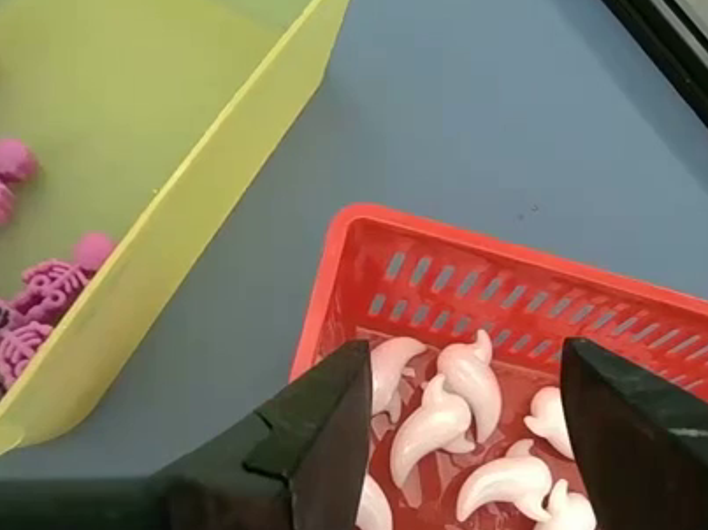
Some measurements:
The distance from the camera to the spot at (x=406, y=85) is 9.1 inches.
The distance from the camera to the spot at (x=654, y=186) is 9.1 inches.
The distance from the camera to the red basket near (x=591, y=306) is 6.2 inches.
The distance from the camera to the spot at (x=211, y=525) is 1.6 inches.
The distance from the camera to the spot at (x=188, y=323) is 7.3 inches.
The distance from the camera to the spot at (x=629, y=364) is 3.4 inches.
